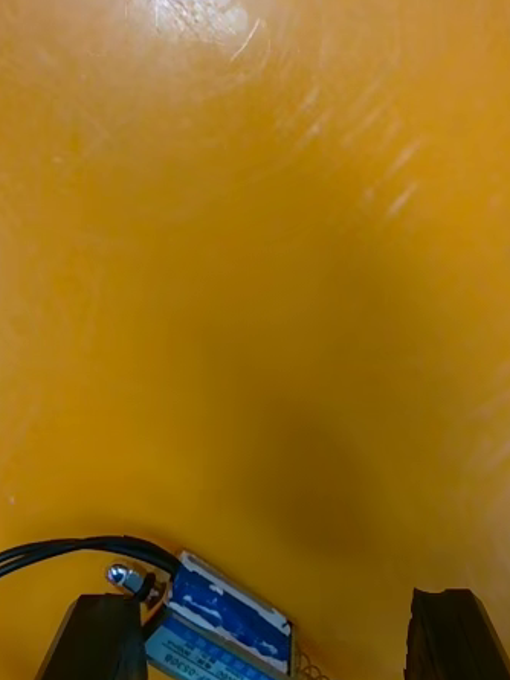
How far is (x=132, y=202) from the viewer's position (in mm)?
99

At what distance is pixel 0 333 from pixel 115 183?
1.31 inches

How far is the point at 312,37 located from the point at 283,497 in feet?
0.265

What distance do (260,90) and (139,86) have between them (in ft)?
0.062

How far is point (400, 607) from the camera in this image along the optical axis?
0.402 ft

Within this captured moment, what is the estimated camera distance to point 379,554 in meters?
0.119

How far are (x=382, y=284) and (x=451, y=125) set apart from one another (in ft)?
0.092

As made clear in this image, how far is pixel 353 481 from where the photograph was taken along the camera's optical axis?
114mm

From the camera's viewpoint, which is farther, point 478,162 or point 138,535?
point 138,535

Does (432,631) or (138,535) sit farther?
(138,535)

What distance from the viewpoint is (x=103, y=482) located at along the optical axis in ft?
0.375

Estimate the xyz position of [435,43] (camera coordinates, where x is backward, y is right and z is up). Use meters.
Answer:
(-0.091, 0.028, 0.046)

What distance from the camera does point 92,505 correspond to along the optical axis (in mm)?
116

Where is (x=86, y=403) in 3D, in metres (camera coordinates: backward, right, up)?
(-0.110, -0.030, -0.011)

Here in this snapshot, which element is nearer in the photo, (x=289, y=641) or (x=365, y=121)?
(x=365, y=121)

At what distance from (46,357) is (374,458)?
0.205 feet

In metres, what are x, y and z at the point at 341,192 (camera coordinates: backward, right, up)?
(-0.098, 0.014, 0.024)

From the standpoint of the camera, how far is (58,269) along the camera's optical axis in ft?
0.336

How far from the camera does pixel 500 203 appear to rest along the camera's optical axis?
0.098 metres

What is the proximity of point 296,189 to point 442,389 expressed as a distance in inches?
1.75

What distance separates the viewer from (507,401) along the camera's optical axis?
0.109 metres
